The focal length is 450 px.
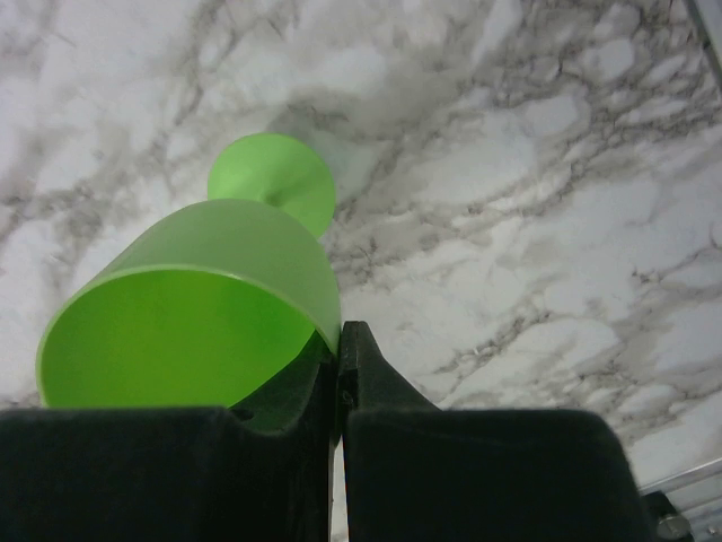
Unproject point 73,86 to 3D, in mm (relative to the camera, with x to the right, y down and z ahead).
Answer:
(-190, -122, 288)

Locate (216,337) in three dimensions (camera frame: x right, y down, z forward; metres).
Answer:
(-0.057, 0.025, 0.171)

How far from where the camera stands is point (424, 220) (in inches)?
12.16

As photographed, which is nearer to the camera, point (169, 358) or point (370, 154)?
point (169, 358)

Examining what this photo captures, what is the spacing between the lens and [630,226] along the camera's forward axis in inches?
11.86

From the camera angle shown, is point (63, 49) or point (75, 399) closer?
point (75, 399)

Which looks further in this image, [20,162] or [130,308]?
[20,162]

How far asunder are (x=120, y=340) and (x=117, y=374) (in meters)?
0.011

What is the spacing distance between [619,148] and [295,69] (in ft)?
0.696

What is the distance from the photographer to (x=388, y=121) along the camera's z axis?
0.284m

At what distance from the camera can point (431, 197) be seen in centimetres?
30.2

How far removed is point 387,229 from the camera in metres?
0.313

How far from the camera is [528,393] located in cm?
36.2

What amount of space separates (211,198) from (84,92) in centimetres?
12.8

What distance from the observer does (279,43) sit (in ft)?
0.884

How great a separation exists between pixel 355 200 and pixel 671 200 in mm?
211

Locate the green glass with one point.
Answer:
[203,316]

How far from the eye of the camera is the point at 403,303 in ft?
1.100
